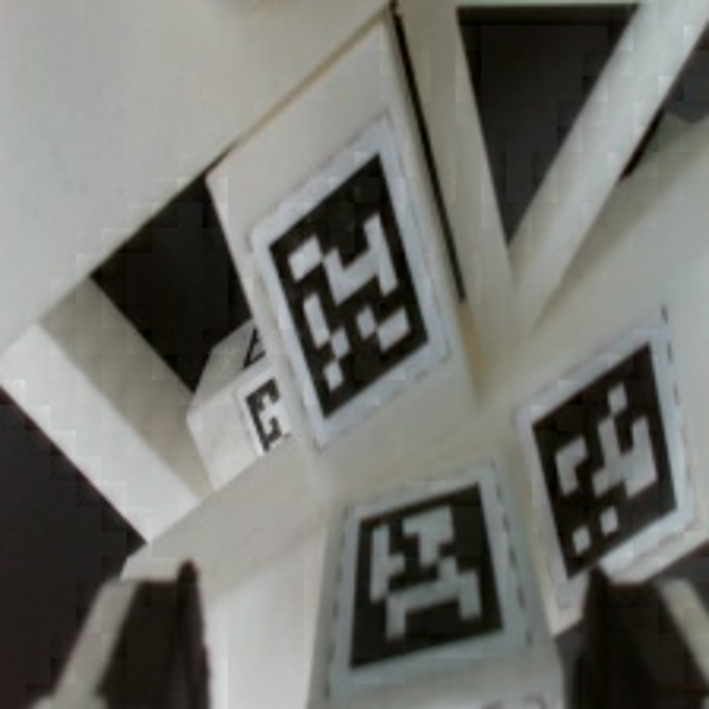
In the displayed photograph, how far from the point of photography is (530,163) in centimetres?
17.4

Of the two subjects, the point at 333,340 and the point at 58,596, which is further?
the point at 58,596

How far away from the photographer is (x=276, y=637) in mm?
98

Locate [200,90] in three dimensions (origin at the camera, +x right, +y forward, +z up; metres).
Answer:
(-0.024, 0.075, 0.022)

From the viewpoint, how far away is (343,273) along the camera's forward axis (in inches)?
3.18

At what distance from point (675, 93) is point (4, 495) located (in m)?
0.273

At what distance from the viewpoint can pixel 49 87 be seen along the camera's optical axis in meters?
0.075

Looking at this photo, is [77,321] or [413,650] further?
[77,321]

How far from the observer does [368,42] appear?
73 millimetres

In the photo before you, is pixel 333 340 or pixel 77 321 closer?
pixel 333 340

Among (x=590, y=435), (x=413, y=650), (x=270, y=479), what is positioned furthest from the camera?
(x=270, y=479)

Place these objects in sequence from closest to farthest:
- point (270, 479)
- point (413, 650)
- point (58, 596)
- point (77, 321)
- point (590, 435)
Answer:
point (413, 650)
point (590, 435)
point (270, 479)
point (77, 321)
point (58, 596)

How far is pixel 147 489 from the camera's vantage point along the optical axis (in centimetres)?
17.3

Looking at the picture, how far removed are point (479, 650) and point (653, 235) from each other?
5.4cm

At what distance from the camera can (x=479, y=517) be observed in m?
0.077

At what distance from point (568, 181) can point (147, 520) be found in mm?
149

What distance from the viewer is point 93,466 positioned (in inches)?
6.75

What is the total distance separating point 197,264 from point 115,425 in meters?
0.043

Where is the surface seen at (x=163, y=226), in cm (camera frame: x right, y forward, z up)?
(-7.2, 18.4, 2.5)

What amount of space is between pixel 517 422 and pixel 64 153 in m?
0.077

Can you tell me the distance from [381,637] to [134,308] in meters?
0.155

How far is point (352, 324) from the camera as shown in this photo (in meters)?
0.083

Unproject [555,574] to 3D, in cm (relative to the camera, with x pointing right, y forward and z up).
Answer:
(3.6, 9.2, -2.3)
